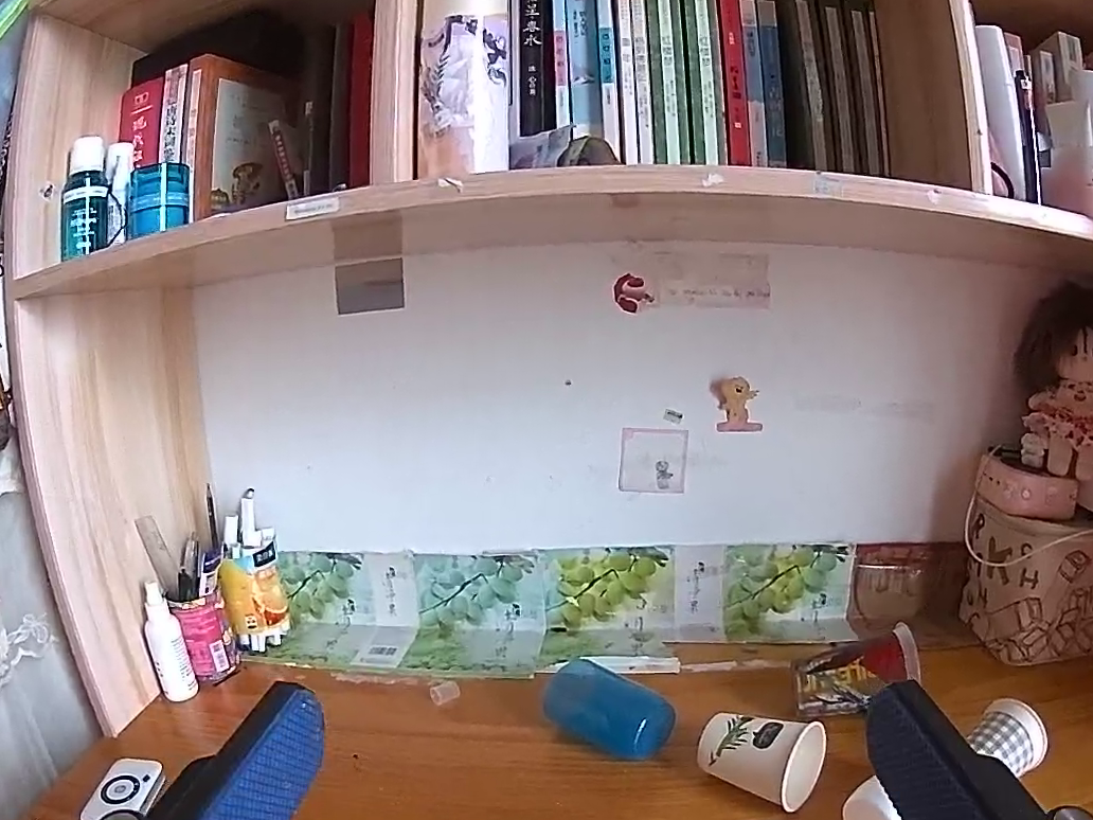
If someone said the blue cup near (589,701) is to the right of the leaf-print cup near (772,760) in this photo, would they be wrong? yes
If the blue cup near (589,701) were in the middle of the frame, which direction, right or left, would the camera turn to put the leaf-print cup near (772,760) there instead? right
